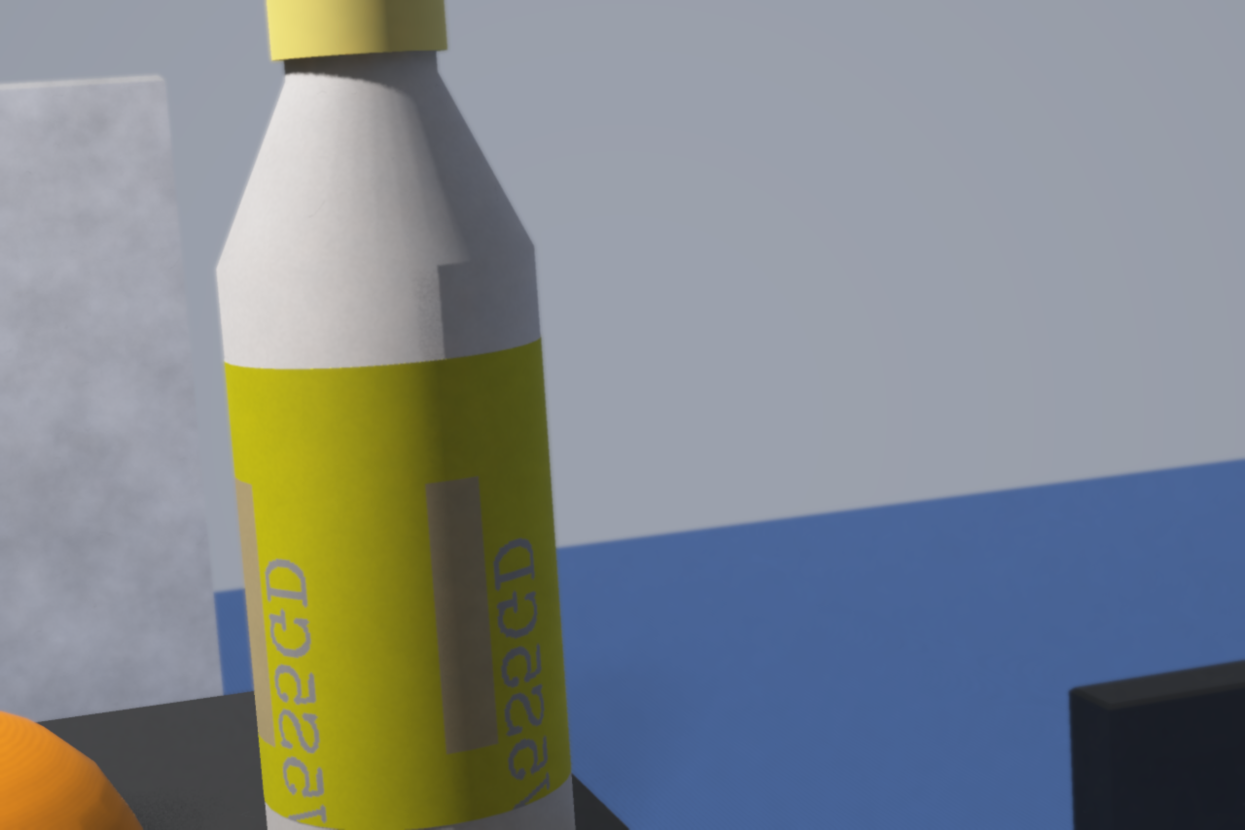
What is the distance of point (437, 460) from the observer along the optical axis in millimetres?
352

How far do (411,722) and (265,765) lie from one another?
0.034m

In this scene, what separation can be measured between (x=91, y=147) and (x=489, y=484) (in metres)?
1.130

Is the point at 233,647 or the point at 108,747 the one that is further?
the point at 233,647

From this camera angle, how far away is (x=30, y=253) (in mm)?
1418

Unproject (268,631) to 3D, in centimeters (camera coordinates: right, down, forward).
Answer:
(-6.0, 3.7, 36.4)

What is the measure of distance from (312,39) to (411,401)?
0.203 feet

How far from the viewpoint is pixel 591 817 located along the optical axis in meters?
0.404

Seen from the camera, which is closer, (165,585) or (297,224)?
(297,224)

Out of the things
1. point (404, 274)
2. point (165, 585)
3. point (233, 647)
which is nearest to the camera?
point (404, 274)

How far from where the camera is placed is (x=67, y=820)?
25.8 cm

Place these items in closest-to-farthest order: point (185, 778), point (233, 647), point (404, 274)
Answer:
point (404, 274)
point (185, 778)
point (233, 647)

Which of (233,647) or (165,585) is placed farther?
(233,647)

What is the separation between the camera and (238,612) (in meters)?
4.549

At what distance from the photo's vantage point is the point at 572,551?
4.944 m

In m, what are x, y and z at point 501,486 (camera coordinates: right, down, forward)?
(-0.020, 0.012, 0.359)

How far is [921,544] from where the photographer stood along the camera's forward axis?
4780 mm

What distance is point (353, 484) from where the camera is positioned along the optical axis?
1.150 ft

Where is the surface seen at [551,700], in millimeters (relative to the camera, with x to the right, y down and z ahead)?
(-12, 49, 373)

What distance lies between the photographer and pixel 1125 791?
1.902m

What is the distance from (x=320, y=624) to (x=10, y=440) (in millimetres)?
1130

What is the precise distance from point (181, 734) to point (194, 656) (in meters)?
1.031

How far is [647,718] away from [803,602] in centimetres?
81.1
